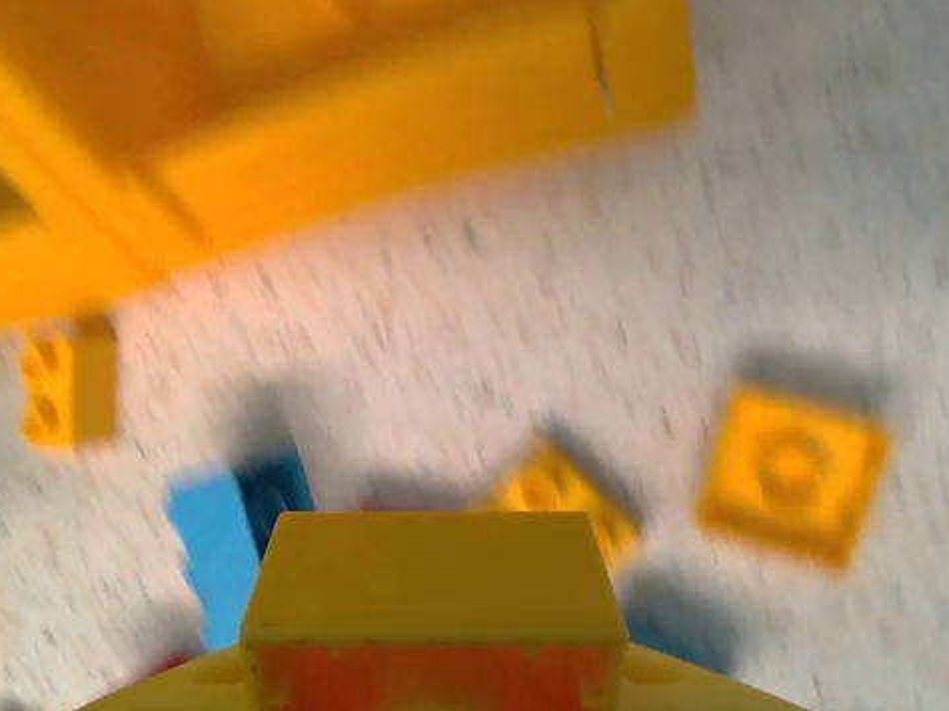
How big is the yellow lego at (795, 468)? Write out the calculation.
True size ≈ 3.1 cm
Edges: (771, 546), (815, 405)
Apparent size = √((815 − 771)² + (546 − 405)²) = 148 px
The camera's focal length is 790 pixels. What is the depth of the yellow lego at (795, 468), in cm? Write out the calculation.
Distance from the camera = focal length × true size ÷ apparent size = 790 × 3.1 ÷ 148 = 16.5 cm
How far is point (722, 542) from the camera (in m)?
0.18
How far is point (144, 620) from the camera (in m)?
0.23
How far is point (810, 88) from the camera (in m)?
0.16
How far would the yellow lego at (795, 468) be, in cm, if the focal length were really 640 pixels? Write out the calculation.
Distance from the camera = focal length × true size ÷ apparent size = 640 × 3.1 ÷ 148 = 13.4 cm
